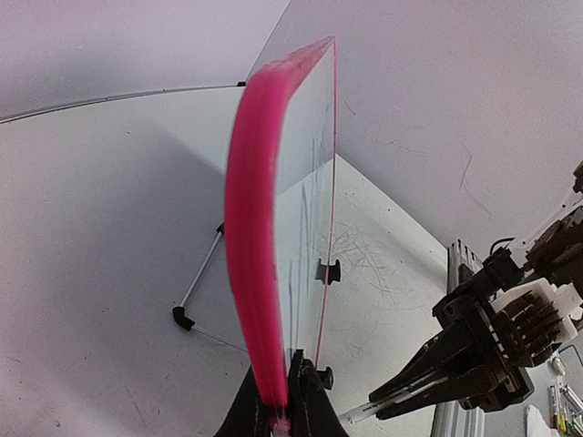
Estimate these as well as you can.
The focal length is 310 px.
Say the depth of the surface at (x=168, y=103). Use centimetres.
about 54.8 centimeters

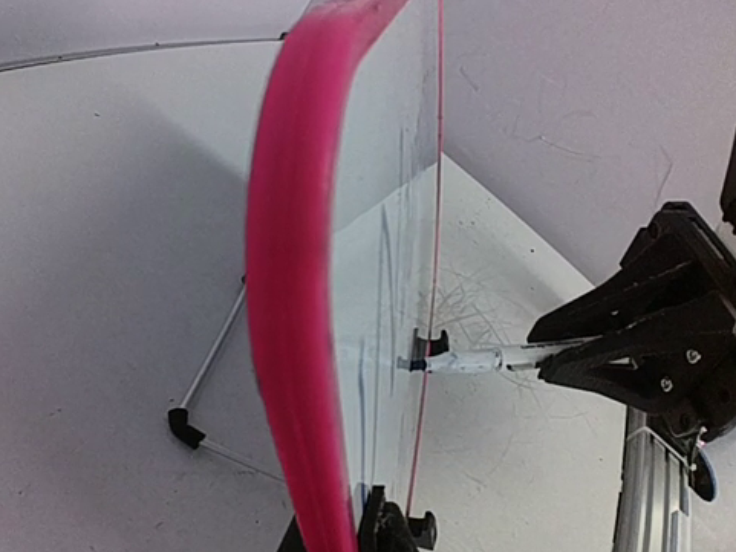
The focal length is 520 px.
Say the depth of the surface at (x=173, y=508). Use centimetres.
about 24.2 centimeters

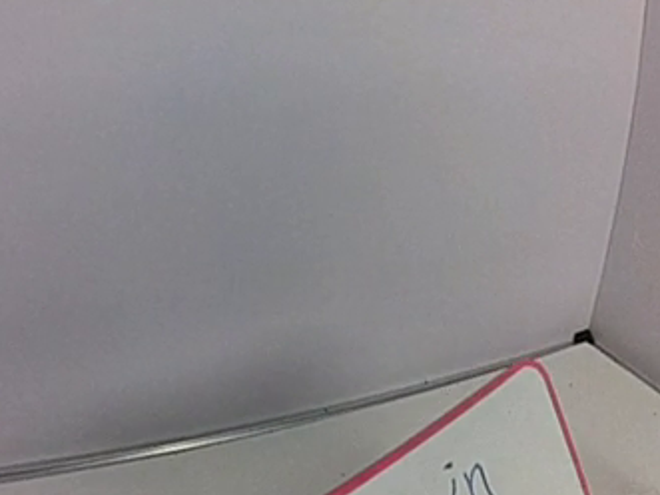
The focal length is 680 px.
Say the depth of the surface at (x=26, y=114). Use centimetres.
about 58.5 centimeters

